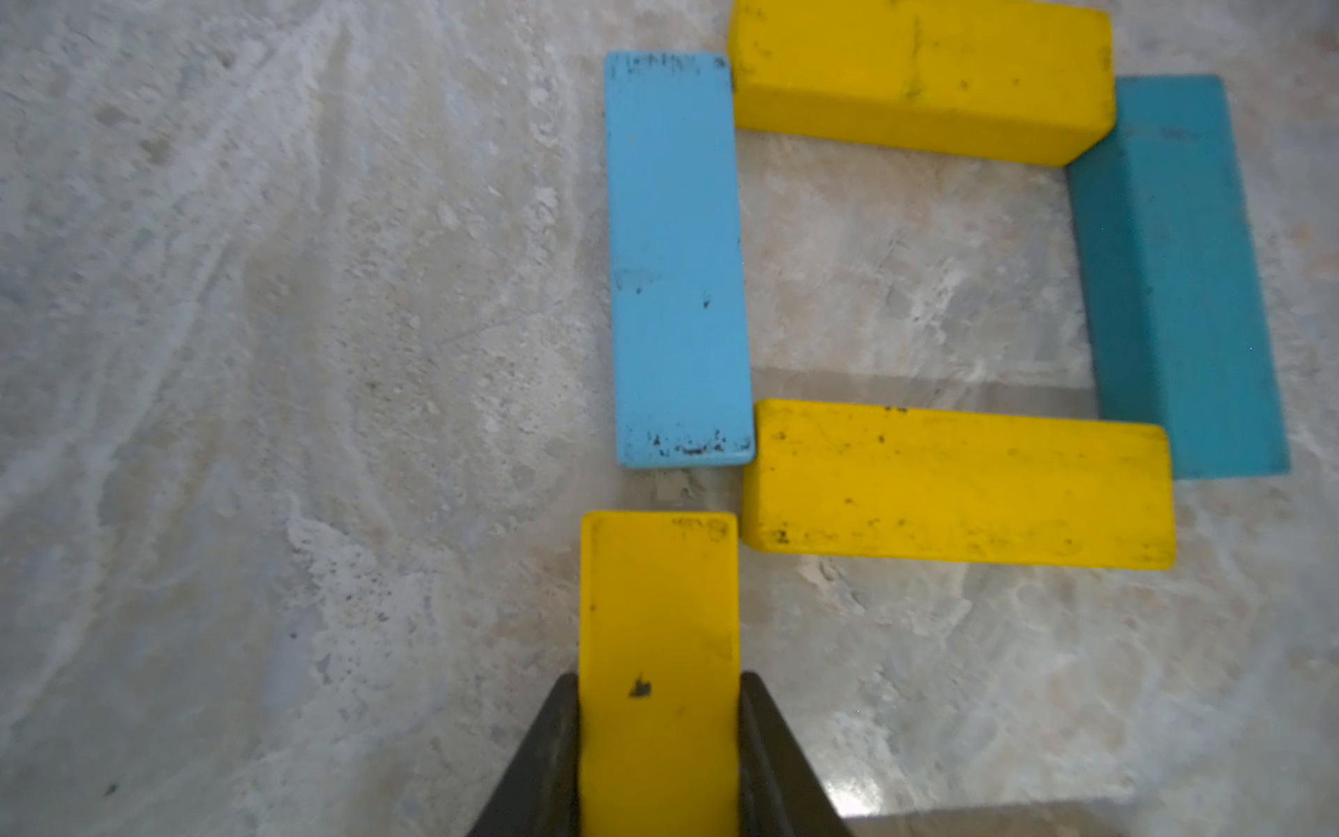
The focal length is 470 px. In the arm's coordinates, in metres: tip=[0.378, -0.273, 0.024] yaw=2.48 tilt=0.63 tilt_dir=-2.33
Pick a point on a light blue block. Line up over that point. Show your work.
Light blue block: at (678, 260)
Spot straight below the gripper: (661, 691)
Error right in the picture ≈ 0.002 m
Error up in the picture ≈ 0.083 m
Picture right, in the arm's axes = (cos(yaw), sin(yaw)) = (cos(2.48), sin(2.48)) = (-0.789, 0.614)
Picture up, in the arm's axes = (-sin(yaw), cos(yaw)) = (-0.614, -0.789)
Move = error right · picture right + error up · picture up = 0.002 · (-0.789, 0.614) + 0.083 · (-0.614, -0.789) = (-0.053, -0.064) m
Goal = tip + move = (0.378, -0.273) + (-0.053, -0.064) = (0.325, -0.337) m
Distance to move = √((-0.053)² + (-0.064)²) = 0.083 m
Lined up before moving (within 0.02 m)? 0.083 ≥ 0.02, so no
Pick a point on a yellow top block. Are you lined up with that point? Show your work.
Yellow top block: at (919, 79)
Spot straight below the gripper: (661, 691)
Error right in the picture ≈ 0.059 m
Error up in the picture ≈ 0.124 m
Picture right, in the arm's axes = (cos(yaw), sin(yaw)) = (cos(2.48), sin(2.48)) = (-0.789, 0.614)
Picture up, in the arm's axes = (-sin(yaw), cos(yaw)) = (-0.614, -0.789)
Move = error right · picture right + error up · picture up = 0.059 · (-0.789, 0.614) + 0.124 · (-0.614, -0.789) = (-0.123, -0.062) m
Goal = tip + move = (0.378, -0.273) + (-0.123, -0.062) = (0.255, -0.335) m
Distance to move = √((-0.123)² + (-0.062)²) = 0.138 m
Lined up (within 0.02 m)? 0.138 ≥ 0.02, so no
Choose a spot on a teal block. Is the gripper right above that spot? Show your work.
Teal block: at (1181, 275)
Spot straight below the gripper: (661, 691)
Error right in the picture ≈ 0.118 m
Error up in the picture ≈ 0.083 m
Picture right, in the arm's axes = (cos(yaw), sin(yaw)) = (cos(2.48), sin(2.48)) = (-0.789, 0.614)
Picture up, in the arm's axes = (-sin(yaw), cos(yaw)) = (-0.614, -0.789)
Move = error right · picture right + error up · picture up = 0.118 · (-0.789, 0.614) + 0.083 · (-0.614, -0.789) = (-0.144, 0.007) m
Goal = tip + move = (0.378, -0.273) + (-0.144, 0.007) = (0.234, -0.266) m
Distance to move = √((-0.144)² + 0.007²) = 0.144 m
Lined up (within 0.02 m)? 0.144 ≥ 0.02, so no
